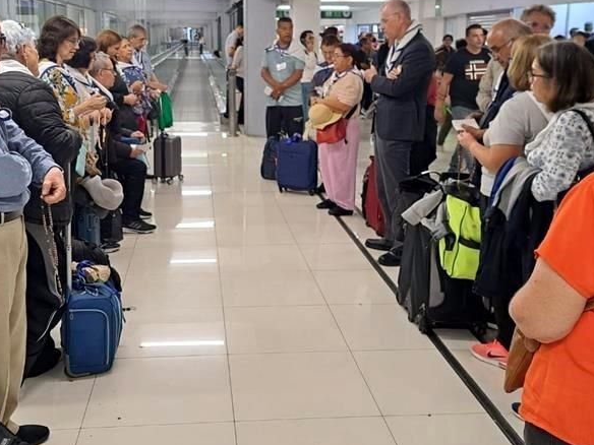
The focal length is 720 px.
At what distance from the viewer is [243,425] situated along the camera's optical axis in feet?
9.32

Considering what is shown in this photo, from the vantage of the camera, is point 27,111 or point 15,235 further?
point 27,111

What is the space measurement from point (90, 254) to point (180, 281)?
3.46ft

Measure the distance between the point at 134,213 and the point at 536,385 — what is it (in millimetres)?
4574

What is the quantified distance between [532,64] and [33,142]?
1.96m

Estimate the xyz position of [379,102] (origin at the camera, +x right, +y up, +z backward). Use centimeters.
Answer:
(57, 84, -504)

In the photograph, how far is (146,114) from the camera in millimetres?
7151

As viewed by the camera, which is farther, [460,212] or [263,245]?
[263,245]

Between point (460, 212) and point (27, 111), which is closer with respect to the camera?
point (27, 111)

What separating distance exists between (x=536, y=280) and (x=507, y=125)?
6.41ft

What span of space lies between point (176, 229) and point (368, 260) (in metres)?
1.65

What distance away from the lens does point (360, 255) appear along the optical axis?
16.9 ft

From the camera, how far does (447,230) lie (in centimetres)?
358

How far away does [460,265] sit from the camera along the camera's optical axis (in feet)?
11.5

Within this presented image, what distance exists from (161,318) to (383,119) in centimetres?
210

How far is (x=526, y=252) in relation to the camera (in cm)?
301

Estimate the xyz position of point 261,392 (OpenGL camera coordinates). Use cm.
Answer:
(-15, -73, -311)

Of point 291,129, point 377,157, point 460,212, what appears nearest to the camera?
point 460,212

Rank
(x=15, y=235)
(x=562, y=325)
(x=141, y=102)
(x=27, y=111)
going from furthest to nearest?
1. (x=141, y=102)
2. (x=27, y=111)
3. (x=15, y=235)
4. (x=562, y=325)

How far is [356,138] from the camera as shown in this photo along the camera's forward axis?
6212mm

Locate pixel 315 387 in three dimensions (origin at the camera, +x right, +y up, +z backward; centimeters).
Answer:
(8, -72, -316)

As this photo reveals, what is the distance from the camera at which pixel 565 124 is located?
264cm

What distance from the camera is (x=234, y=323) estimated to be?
12.7ft
